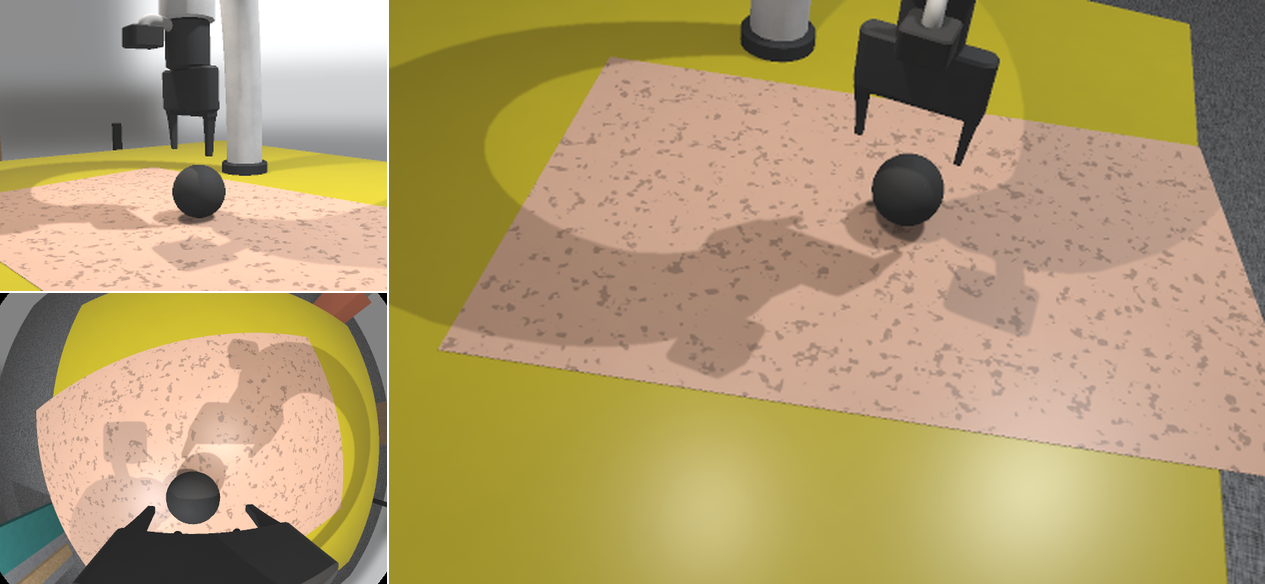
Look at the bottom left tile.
Prompt: the move, not forward, that aims the claw at the ball at (193, 498) (mm)?
Response: 7 mm to the left and 5 mm up.

Prompt: Along the direction of approach, how far does the ball at (193, 498) lie ahead of the tips (mm)?
Response: That'd be 18 mm.

